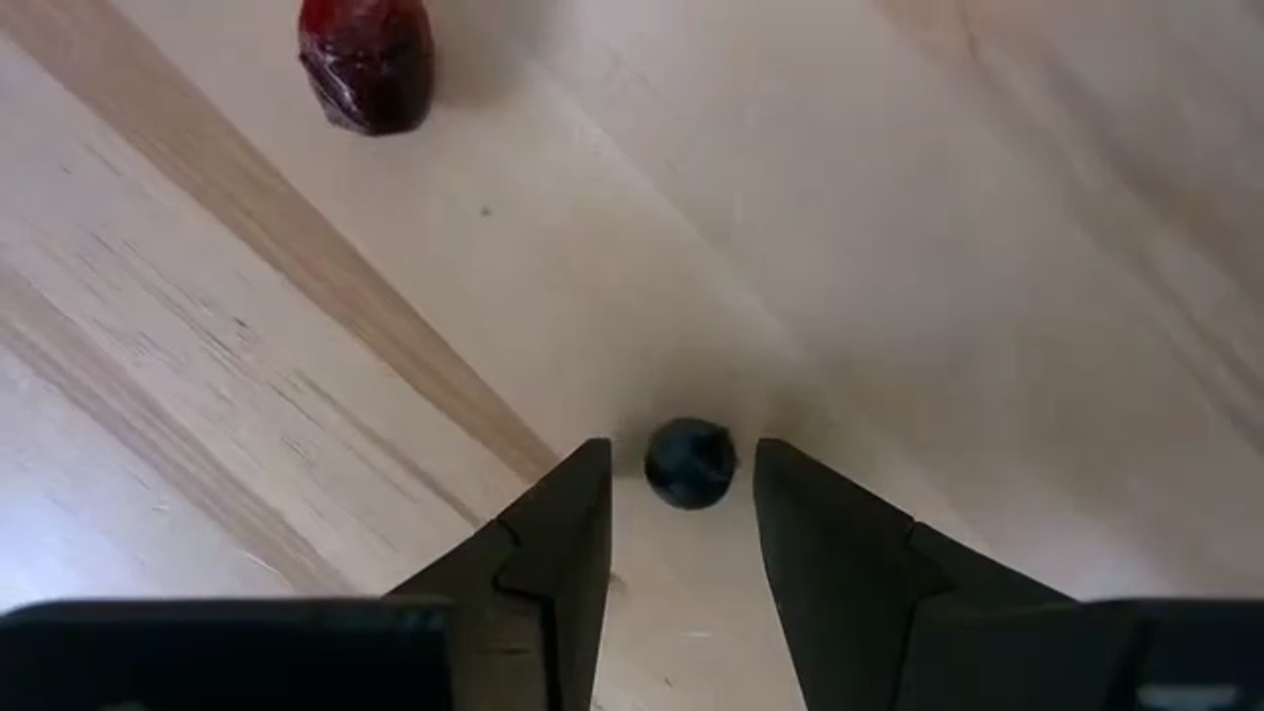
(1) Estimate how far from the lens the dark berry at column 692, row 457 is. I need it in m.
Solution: Approximately 0.106 m.
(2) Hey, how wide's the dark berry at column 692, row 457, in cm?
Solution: It measures about 1.6 cm.
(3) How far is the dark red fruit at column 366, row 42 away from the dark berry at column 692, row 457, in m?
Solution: Roughly 0.078 m in a straight line.
